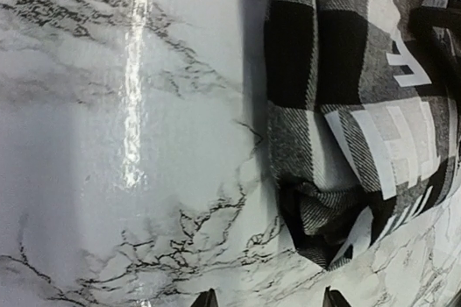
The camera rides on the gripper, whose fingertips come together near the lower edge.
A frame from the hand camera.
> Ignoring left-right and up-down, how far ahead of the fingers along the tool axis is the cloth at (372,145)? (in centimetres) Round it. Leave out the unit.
3
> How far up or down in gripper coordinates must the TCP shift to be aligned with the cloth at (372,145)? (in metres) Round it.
0.05 up
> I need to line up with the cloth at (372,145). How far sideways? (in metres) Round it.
0.04 to the right
